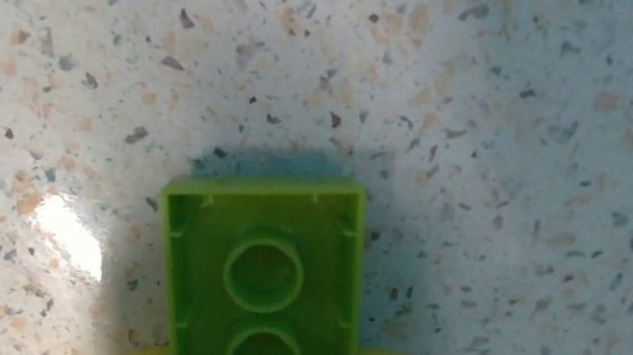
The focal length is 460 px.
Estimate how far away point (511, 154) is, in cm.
8.3
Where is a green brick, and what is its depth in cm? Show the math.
Location: (265, 251)
Edge pixels: (170, 325), (358, 325)
Size in the image = 358 - 170 = 188 px
Real size ≈ 3.2 cm
Distance = focal length · real size / size in the image = 460 · 3.2 / 188 = 7.8 cm
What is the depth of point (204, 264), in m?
0.081
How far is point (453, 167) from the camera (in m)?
0.084
